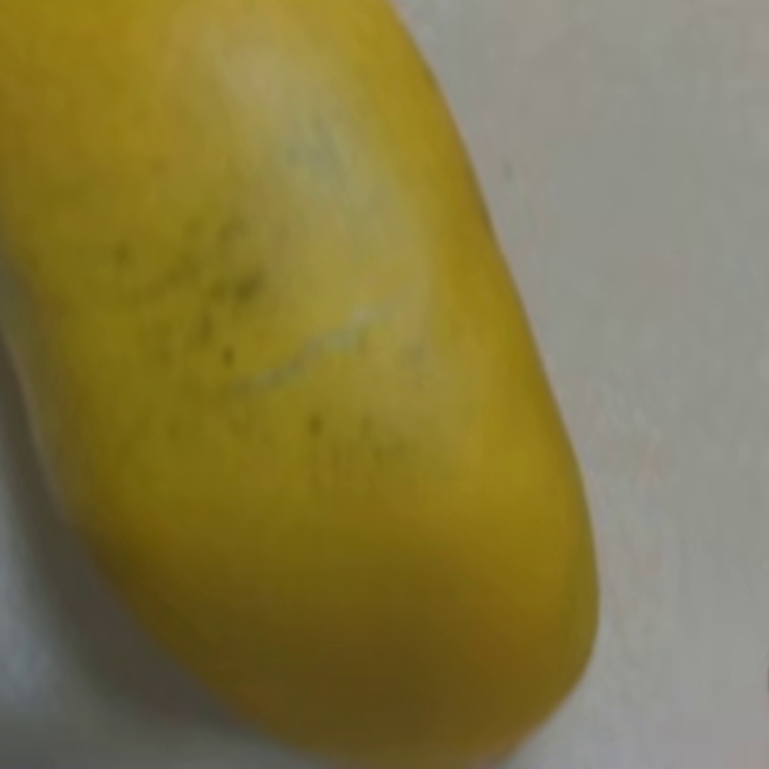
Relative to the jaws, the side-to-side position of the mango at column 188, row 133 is 1.6 cm left.
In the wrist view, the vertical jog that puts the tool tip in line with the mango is 5.2 cm up.
